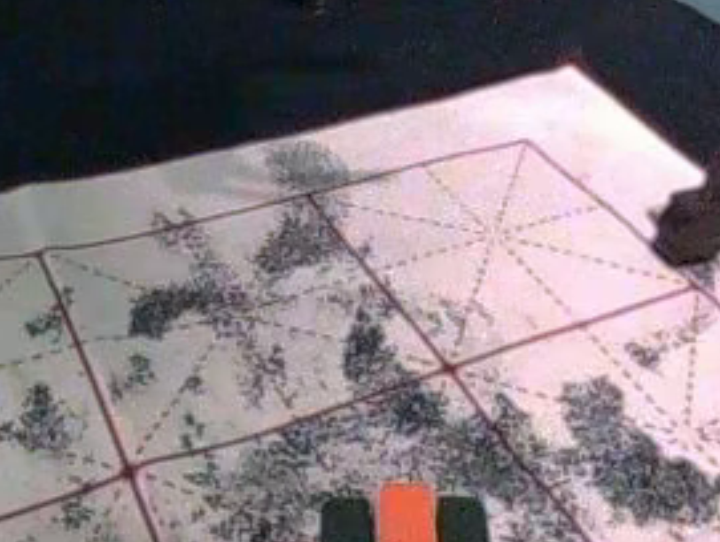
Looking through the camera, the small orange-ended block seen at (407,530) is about 152 millimetres away.
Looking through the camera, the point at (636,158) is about 414 millimetres away.
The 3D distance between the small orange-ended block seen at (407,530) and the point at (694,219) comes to 233 millimetres.
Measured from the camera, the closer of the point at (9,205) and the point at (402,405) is the point at (402,405).
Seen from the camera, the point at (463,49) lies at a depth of 483 millimetres.
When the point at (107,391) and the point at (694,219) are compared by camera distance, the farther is the point at (694,219).
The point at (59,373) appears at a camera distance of 304 millimetres.
